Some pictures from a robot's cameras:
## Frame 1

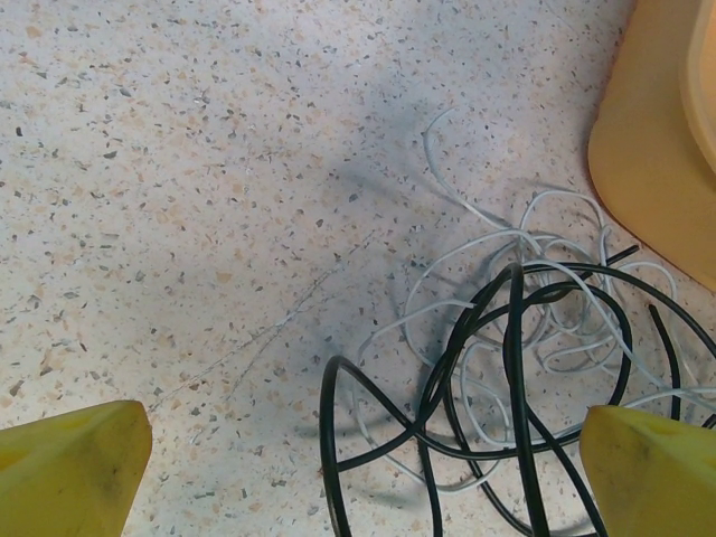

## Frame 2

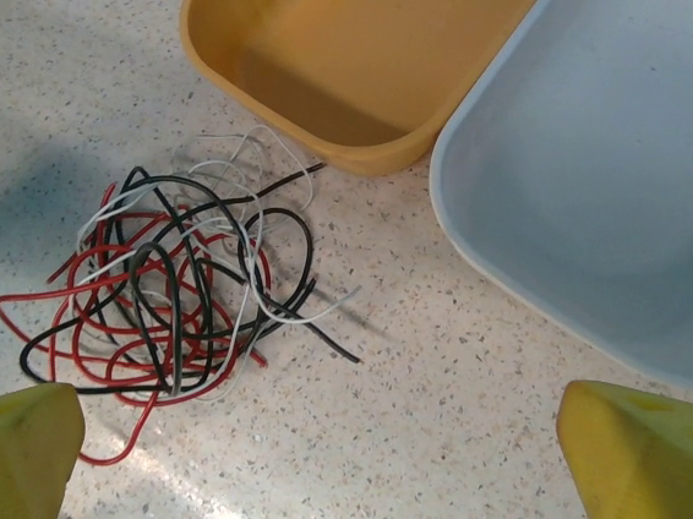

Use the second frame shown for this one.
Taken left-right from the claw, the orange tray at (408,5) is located 60 mm right.
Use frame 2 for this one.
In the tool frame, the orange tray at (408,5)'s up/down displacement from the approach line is 66 mm up.
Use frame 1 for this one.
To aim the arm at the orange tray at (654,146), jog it 122 mm right and 36 mm up.
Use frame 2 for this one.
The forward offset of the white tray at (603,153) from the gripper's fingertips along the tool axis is 190 mm.
